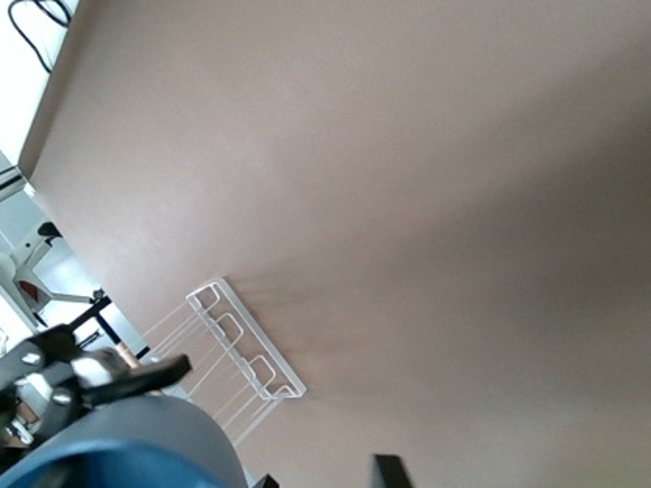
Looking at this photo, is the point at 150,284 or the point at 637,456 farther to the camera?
the point at 150,284

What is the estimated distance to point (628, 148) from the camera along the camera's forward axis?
431mm

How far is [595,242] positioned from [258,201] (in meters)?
0.385

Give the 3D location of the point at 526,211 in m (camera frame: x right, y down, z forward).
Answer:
(0.163, -0.026, 0.508)

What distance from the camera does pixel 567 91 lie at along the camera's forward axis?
434 millimetres

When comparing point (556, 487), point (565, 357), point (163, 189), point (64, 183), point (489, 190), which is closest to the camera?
point (489, 190)

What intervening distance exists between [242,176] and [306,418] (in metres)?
0.451

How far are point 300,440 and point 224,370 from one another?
0.180 meters

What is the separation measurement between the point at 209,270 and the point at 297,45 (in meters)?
0.443

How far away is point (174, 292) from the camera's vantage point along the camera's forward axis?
41.03 inches

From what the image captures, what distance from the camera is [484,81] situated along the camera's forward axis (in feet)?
1.535

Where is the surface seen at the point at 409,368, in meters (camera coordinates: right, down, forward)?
(0.099, 0.149, 0.728)

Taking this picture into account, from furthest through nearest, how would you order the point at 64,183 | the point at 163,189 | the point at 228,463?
1. the point at 64,183
2. the point at 163,189
3. the point at 228,463

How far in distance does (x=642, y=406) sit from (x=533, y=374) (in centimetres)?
9.6

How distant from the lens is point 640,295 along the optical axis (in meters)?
0.487

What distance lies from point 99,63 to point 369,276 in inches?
18.06

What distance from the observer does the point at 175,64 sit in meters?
0.686

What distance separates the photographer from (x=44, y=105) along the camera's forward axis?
96.2 centimetres

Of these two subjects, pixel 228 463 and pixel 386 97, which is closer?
pixel 228 463

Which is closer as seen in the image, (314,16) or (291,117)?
(314,16)

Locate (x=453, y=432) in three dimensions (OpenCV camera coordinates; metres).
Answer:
(0.154, 0.230, 0.743)

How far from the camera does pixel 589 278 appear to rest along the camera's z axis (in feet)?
1.665

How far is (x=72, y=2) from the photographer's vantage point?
0.745 meters
